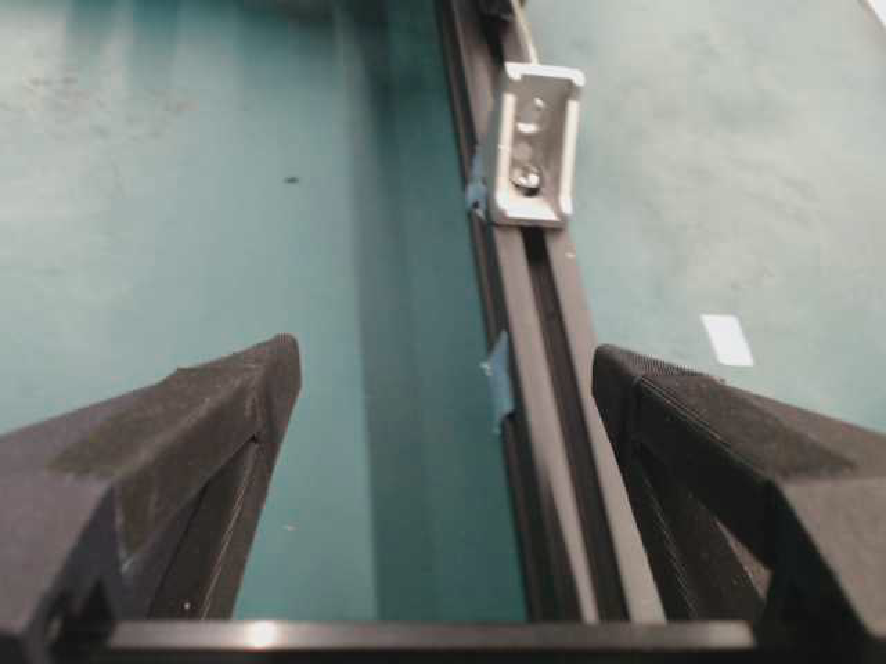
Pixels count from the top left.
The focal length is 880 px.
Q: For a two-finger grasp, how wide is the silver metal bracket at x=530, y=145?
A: 2.1 cm
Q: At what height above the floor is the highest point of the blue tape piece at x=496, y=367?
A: 3.1 cm
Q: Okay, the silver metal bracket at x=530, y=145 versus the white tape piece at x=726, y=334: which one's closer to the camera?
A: the silver metal bracket
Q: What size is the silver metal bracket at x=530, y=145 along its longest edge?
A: 3.7 cm
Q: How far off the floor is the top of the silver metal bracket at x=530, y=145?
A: 6.3 cm
